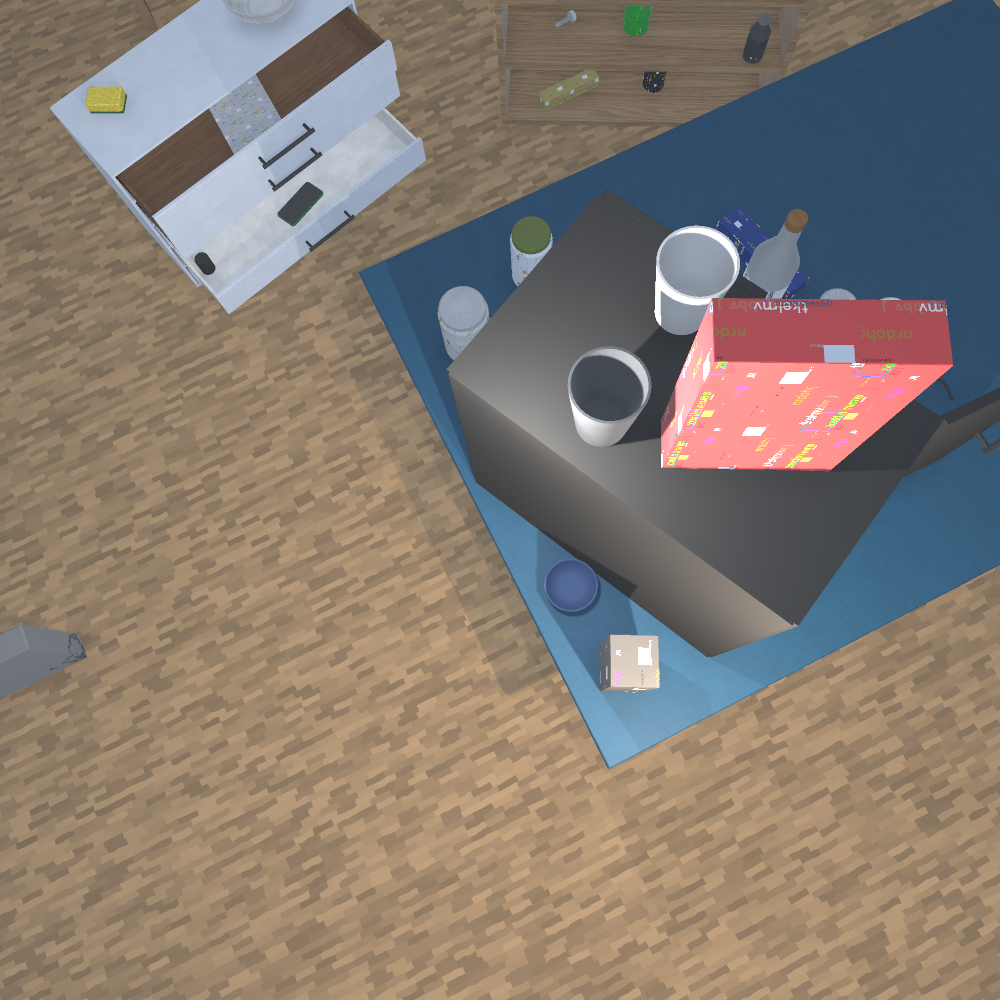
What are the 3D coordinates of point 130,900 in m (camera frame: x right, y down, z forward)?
(-0.922, 0.999, 2.047)

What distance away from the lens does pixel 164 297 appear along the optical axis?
2484 millimetres

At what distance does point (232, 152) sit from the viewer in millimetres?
2106

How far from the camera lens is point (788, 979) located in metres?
1.939

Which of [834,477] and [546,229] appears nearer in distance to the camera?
[834,477]

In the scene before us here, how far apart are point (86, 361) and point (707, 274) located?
2.089m

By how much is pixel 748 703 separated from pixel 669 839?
0.393 m

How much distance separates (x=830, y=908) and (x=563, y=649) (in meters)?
1.173

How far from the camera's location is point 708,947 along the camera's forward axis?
1963 mm

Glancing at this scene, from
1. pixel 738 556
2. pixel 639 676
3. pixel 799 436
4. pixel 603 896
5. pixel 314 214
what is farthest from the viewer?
pixel 314 214

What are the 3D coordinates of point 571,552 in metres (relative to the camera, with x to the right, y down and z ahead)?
(0.122, 0.089, 1.396)

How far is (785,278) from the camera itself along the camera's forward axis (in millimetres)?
1323

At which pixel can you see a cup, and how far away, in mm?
(607, 393), 962 mm

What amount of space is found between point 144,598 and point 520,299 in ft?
5.457

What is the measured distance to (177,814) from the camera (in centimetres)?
209.5

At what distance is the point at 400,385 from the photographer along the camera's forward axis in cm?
237.5

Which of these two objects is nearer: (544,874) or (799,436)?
(799,436)

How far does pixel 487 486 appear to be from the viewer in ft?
4.638
